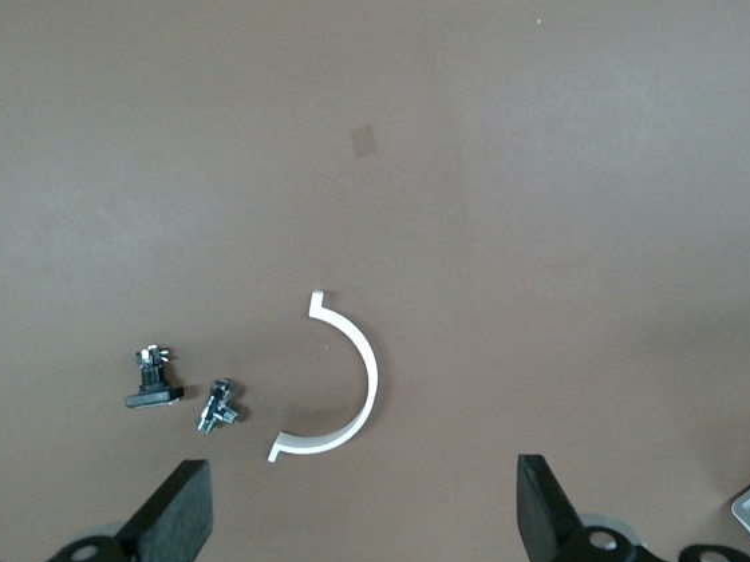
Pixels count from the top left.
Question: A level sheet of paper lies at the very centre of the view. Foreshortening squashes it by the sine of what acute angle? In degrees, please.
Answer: 81°.

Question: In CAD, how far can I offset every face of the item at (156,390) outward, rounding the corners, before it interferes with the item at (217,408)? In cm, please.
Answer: 3.0 centimeters.

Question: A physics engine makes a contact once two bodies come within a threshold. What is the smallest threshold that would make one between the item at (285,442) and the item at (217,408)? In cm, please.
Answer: 4.8 centimeters.

